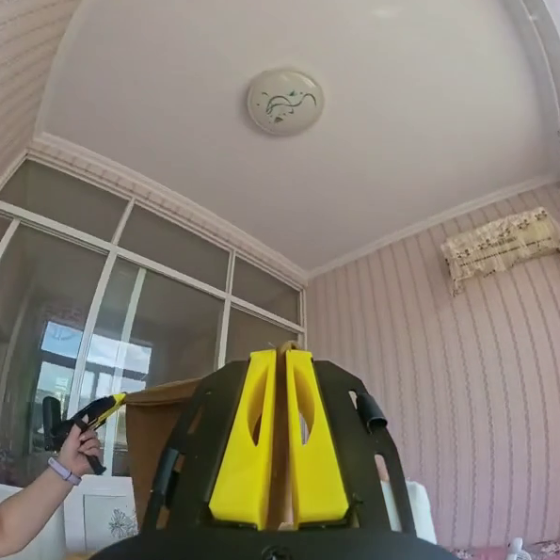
depth to the point at (467, 281) (m): 1.69
distance camera to the point at (48, 251) (m): 1.38
the point at (122, 360) observed depth (m): 1.52
